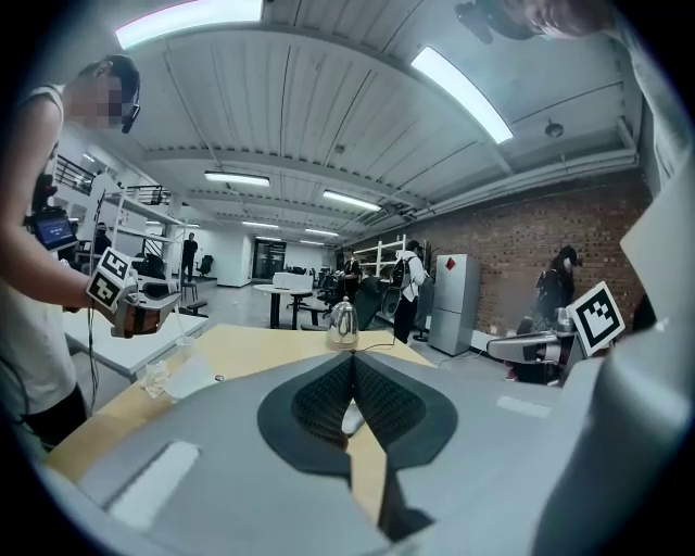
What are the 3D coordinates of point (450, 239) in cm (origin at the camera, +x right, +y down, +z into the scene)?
(199.2, -64.1, 287.9)

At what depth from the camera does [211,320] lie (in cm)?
244.5

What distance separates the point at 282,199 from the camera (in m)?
3.751

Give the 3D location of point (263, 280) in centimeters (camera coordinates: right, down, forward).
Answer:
(-267.2, 27.1, 480.2)

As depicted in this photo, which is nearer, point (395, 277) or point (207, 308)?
point (395, 277)

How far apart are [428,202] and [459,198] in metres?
0.991

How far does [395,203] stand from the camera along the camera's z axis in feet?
11.631

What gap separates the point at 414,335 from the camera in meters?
2.895

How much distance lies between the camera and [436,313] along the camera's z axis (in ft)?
7.732

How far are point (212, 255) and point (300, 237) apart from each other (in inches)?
117.02

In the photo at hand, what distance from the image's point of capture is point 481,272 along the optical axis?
2285 millimetres

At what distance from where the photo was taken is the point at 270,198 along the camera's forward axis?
3.668 m

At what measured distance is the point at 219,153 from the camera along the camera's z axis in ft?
5.844

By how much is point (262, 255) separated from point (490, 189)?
5631 mm

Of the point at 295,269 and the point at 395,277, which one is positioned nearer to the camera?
the point at 395,277

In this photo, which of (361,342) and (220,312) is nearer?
(361,342)

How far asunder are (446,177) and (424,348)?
2871 millimetres

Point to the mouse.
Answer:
(353, 418)
